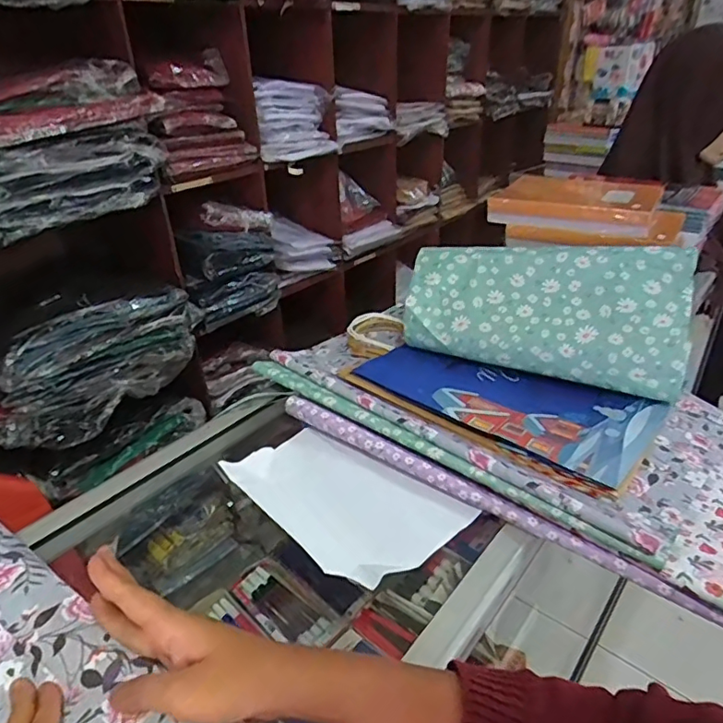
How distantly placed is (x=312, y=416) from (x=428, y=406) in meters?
0.131

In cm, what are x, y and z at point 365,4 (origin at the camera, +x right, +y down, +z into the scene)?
(0.9, -81.4, 121.2)

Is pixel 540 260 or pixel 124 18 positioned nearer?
pixel 540 260

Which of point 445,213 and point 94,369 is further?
point 445,213

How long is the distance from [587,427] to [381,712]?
0.373 meters

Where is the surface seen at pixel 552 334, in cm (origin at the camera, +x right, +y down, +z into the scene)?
(22.0, -3.1, 61.3)

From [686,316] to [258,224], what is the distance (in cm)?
88.7

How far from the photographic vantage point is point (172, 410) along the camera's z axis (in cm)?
120.1

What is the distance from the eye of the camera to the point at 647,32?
1.696 meters

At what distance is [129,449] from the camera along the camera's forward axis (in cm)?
113.8

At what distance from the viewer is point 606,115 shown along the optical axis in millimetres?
1407

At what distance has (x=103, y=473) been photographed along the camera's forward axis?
1090 mm

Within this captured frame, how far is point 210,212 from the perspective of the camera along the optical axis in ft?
3.593

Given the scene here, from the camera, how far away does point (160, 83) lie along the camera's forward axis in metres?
0.944

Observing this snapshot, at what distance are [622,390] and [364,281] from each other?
41.43 inches

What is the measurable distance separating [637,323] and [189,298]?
849 millimetres

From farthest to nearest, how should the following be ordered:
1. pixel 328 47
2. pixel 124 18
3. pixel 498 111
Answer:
pixel 498 111 → pixel 328 47 → pixel 124 18

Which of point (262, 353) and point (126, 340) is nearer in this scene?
point (126, 340)

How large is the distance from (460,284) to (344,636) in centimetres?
44.1

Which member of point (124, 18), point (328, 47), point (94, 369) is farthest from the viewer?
point (328, 47)

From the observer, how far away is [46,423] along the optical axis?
3.142ft

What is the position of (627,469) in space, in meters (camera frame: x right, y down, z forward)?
(0.261, 0.106, 0.523)

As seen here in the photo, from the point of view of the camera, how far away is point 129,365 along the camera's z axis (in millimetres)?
1024
